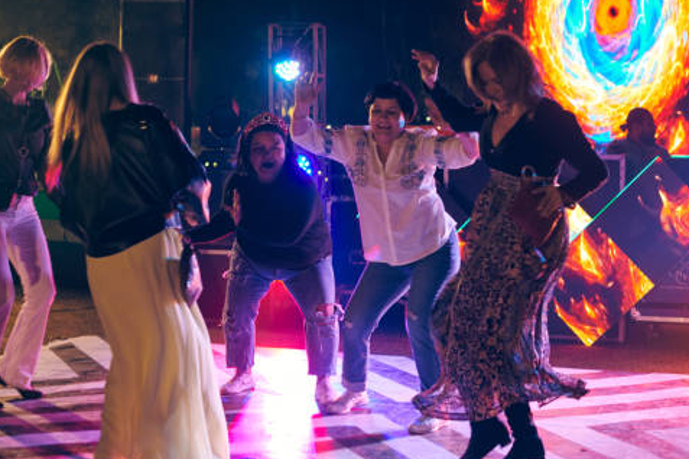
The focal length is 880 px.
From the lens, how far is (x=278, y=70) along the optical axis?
9787 mm

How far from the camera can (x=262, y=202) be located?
5.23 metres

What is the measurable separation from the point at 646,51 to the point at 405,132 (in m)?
7.71

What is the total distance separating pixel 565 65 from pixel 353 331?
795cm

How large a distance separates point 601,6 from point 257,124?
7812mm

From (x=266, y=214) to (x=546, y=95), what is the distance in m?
1.97

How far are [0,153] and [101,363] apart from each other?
2.02m

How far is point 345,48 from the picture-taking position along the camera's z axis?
1287 cm

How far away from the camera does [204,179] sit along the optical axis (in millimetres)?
3600

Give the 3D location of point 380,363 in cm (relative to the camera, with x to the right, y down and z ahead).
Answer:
(27, 102, 667)

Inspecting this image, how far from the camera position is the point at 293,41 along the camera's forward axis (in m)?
11.1

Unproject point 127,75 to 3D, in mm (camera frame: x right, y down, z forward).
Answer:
(-870, -617, 3530)

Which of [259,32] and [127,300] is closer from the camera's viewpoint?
[127,300]

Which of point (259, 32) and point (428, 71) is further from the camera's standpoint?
point (259, 32)

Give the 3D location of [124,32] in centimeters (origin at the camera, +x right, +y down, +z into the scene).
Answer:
(-239, -214, 957)

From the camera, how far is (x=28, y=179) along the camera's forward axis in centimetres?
496

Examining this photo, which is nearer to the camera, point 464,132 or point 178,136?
point 178,136

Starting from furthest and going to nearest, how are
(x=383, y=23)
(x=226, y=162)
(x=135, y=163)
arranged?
(x=383, y=23)
(x=226, y=162)
(x=135, y=163)

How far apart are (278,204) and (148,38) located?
16.3 ft

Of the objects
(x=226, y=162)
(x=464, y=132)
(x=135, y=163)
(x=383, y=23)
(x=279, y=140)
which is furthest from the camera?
(x=383, y=23)

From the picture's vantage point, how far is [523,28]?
12.0 m

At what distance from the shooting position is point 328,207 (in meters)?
7.92

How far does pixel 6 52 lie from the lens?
4.82 m
